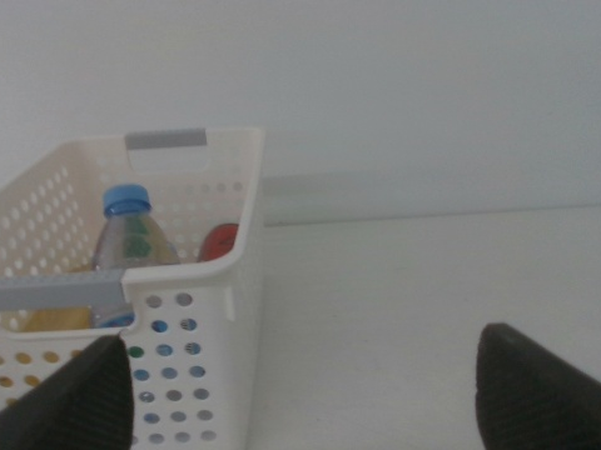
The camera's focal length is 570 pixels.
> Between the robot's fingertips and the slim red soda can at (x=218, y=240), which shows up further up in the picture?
the slim red soda can at (x=218, y=240)
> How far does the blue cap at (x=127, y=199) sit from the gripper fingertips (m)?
0.308
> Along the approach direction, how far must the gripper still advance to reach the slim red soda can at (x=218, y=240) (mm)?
343
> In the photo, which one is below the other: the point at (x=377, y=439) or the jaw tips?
the point at (x=377, y=439)
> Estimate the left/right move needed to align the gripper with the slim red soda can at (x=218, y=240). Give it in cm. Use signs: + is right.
-6.2
